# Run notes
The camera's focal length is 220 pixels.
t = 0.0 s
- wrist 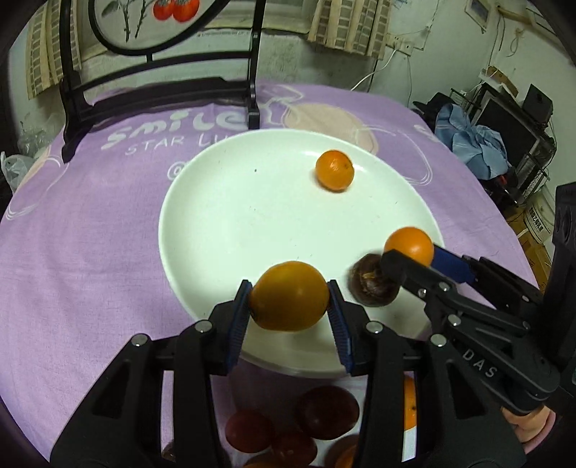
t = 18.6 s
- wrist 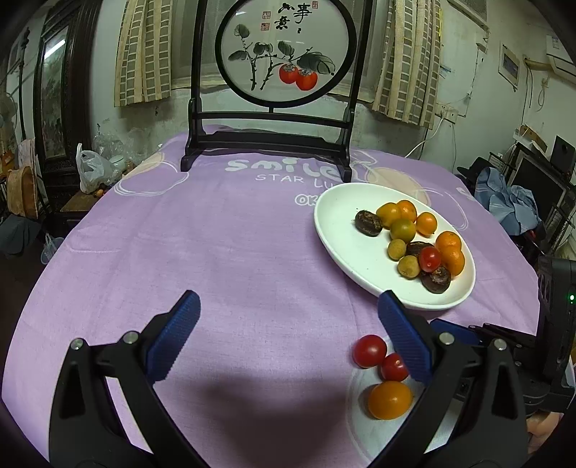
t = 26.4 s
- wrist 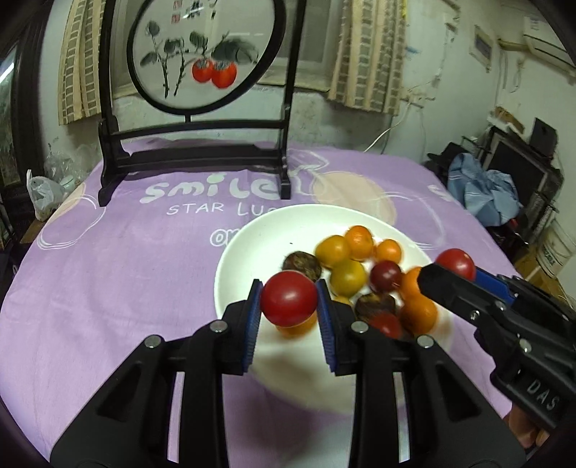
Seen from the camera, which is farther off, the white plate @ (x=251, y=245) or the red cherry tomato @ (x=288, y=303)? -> white plate
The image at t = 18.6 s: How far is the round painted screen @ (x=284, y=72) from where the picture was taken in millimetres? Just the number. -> 361
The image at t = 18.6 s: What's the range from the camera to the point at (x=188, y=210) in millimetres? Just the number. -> 301
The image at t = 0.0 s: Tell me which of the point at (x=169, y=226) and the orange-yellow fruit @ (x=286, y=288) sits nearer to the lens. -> orange-yellow fruit @ (x=286, y=288)
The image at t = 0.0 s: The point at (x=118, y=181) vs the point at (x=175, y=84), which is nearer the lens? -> point at (x=118, y=181)
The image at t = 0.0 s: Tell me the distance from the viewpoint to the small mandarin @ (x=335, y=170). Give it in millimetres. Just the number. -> 215
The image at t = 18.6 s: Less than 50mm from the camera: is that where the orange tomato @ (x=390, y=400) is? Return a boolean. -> False
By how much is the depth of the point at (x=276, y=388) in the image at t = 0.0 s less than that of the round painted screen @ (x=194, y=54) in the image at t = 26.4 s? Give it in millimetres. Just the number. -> 123
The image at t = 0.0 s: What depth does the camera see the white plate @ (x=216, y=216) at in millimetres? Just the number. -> 187
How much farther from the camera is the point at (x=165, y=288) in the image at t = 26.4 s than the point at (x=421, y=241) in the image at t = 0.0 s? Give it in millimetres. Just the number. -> 71
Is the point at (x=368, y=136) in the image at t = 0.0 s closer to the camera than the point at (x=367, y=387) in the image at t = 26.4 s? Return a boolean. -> False
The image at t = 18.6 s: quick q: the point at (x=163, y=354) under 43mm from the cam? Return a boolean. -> False
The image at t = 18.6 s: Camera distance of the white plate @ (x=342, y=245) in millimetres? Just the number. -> 274
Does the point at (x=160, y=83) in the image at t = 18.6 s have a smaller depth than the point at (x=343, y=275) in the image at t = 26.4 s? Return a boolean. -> False
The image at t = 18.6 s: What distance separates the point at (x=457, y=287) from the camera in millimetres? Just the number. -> 222
